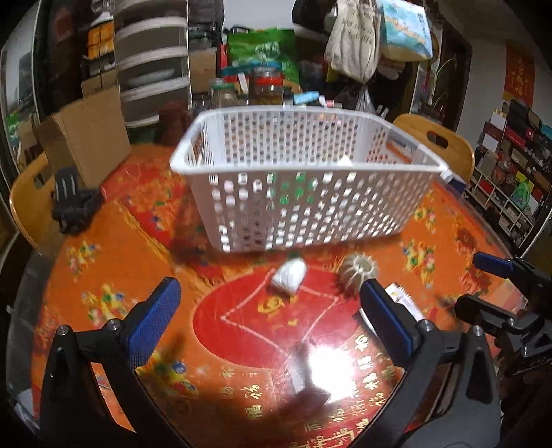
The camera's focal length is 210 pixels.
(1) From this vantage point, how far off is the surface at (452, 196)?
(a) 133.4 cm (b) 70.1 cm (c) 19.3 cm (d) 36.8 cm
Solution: (d)
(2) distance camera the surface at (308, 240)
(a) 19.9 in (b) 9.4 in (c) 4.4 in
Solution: (b)
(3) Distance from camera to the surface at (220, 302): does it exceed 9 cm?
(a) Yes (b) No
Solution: (a)
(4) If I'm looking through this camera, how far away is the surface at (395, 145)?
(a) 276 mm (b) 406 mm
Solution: (a)
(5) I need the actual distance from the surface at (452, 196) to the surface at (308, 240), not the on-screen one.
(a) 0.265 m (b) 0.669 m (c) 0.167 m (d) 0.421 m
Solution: (d)
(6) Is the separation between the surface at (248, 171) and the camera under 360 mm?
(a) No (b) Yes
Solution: (b)
